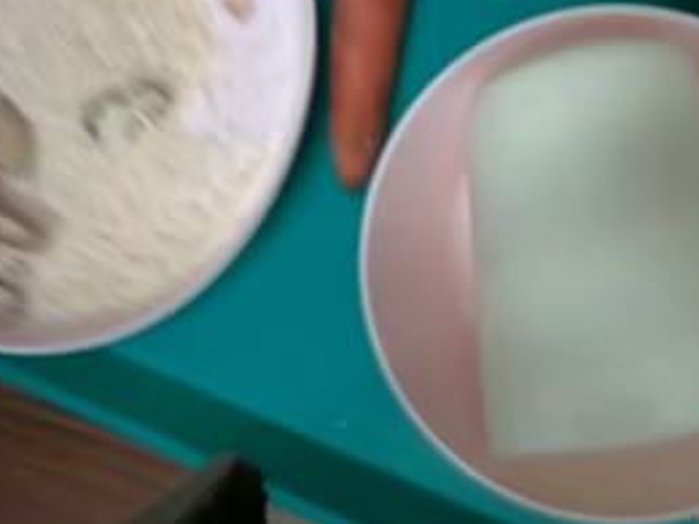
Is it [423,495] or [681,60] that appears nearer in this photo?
[681,60]

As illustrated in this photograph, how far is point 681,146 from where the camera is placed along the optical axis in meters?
0.19

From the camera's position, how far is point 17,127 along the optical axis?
287 millimetres

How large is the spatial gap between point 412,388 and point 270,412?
8.0cm

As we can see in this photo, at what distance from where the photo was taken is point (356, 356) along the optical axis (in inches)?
10.67

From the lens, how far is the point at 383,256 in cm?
22.1

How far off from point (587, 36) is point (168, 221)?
14.1 cm

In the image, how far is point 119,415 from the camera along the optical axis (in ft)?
0.93

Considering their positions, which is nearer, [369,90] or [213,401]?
[369,90]

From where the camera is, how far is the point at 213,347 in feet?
0.94

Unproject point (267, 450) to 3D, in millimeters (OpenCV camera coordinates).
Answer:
(-23, 56, 276)

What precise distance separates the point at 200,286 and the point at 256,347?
1.17 inches

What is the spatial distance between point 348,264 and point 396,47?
6.7 cm

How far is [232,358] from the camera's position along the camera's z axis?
28.5cm

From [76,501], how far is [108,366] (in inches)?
1.94

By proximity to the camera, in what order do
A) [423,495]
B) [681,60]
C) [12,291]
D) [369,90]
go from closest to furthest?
[681,60], [369,90], [423,495], [12,291]

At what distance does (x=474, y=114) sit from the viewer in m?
0.22

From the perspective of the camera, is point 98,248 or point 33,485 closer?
point 98,248

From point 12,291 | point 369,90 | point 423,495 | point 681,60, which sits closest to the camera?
point 681,60

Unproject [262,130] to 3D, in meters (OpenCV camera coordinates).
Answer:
(-0.025, -0.040, 0.267)

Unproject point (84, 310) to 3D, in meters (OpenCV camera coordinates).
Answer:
(-0.079, 0.014, 0.287)

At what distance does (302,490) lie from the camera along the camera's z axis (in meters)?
0.27
